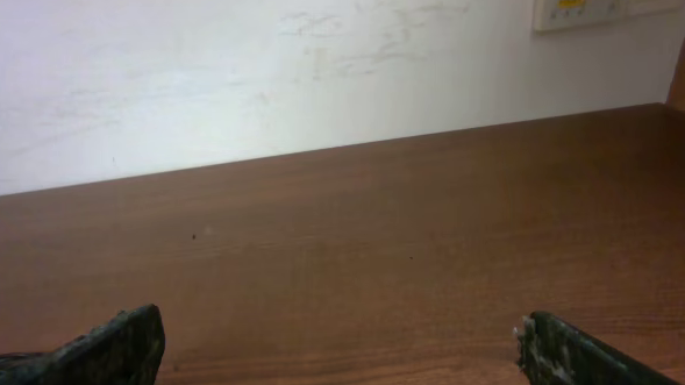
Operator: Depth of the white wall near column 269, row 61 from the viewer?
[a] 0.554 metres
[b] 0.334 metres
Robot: [a] 0.554 metres
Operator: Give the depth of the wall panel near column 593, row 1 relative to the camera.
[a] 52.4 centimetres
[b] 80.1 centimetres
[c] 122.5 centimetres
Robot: [a] 52.4 centimetres
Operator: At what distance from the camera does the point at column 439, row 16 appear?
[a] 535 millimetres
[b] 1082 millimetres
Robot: [a] 535 millimetres
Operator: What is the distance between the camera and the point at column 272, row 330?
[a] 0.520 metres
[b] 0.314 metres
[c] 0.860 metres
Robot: [b] 0.314 metres
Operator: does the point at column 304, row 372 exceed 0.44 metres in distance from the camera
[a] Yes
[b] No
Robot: [b] No
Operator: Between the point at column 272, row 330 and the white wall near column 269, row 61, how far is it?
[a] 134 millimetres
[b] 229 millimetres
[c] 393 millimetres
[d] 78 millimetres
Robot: [c] 393 millimetres
